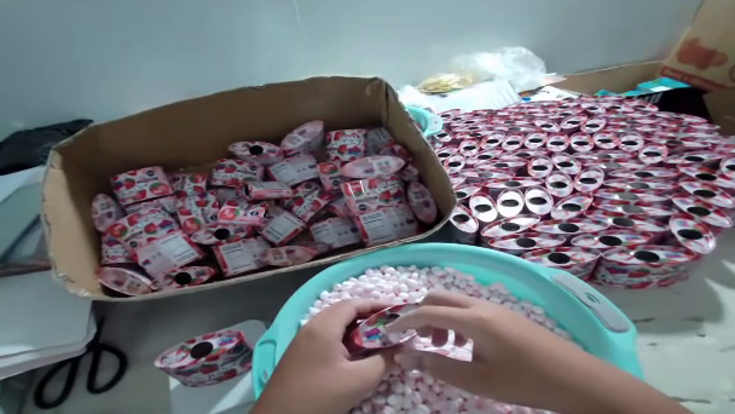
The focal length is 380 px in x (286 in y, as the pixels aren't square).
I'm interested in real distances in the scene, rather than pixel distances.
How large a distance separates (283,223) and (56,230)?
0.311 m

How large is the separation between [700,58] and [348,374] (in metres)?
1.249

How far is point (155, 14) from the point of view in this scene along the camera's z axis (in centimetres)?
140.8

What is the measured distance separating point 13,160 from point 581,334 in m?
1.245

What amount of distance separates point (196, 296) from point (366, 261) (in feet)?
0.994

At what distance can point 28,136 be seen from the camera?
96.7 centimetres

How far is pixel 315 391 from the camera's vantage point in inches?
10.12

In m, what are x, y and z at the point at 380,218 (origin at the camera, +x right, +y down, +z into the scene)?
(0.017, 0.024, 0.551)

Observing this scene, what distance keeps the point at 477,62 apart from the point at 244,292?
1029 mm

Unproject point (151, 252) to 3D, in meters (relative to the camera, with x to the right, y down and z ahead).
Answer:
(-0.326, 0.093, 0.543)

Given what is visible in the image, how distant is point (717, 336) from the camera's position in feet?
1.407

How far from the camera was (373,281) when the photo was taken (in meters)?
0.434

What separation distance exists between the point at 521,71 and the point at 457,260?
2.836ft

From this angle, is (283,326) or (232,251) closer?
(283,326)

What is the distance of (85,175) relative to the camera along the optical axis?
56.7 centimetres

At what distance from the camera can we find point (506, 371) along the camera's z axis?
0.807 feet

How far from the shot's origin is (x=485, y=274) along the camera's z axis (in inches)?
17.66

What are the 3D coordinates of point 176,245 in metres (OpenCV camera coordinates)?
(-0.289, 0.079, 0.549)

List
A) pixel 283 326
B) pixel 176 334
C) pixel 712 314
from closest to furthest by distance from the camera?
pixel 283 326 → pixel 712 314 → pixel 176 334

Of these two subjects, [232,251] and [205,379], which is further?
[232,251]

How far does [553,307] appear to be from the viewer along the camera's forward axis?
1.276 feet

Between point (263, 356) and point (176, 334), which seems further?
point (176, 334)

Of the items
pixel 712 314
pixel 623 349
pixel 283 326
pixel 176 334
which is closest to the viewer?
pixel 623 349
